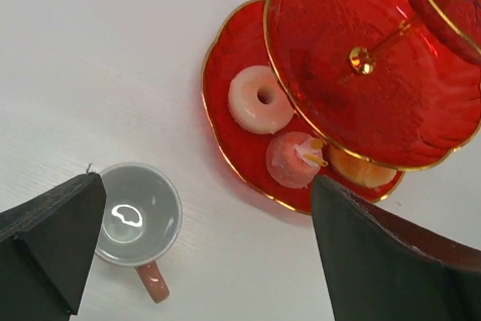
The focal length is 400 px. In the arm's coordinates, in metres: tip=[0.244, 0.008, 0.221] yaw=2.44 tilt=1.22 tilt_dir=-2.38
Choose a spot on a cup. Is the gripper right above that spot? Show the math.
Cup: at (141, 215)
Going straight down, the gripper lands at: (157, 220)
Offset right in the picture ~ -0.010 m
Offset up in the picture ~ 0.005 m
Picture right, in the arm's axes = (cos(yaw), sin(yaw)) = (cos(2.44), sin(2.44)) = (-0.764, 0.645)
Picture up, in the arm's axes = (-sin(yaw), cos(yaw)) = (-0.645, -0.764)
Move = offset right * picture right + offset up * picture up = -0.010 * (-0.764, 0.645) + 0.005 * (-0.645, -0.764) = (0.004, -0.010) m
Goal = tip + move = (0.244, 0.008) + (0.004, -0.010) = (0.248, -0.002) m
Length of the move = sqrt(0.004**2 + (-0.010)**2) = 0.011 m
Lined up (within 0.02 m)? 0.011 < 0.02, so yes
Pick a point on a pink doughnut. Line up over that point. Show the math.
Pink doughnut: at (260, 108)
Going straight down, the gripper lands at: (157, 220)
Offset right in the picture ~ 0.096 m
Offset up in the picture ~ 0.113 m
Picture right, in the arm's axes = (cos(yaw), sin(yaw)) = (cos(2.44), sin(2.44)) = (-0.764, 0.645)
Picture up, in the arm's axes = (-sin(yaw), cos(yaw)) = (-0.645, -0.764)
Move = offset right * picture right + offset up * picture up = 0.096 * (-0.764, 0.645) + 0.113 * (-0.645, -0.764) = (-0.146, -0.024) m
Goal = tip + move = (0.244, 0.008) + (-0.146, -0.024) = (0.098, -0.016) m
Length of the move = sqrt((-0.146)**2 + (-0.024)**2) = 0.148 m
Lined up before moving (within 0.02 m)? 0.148 >= 0.02, so no
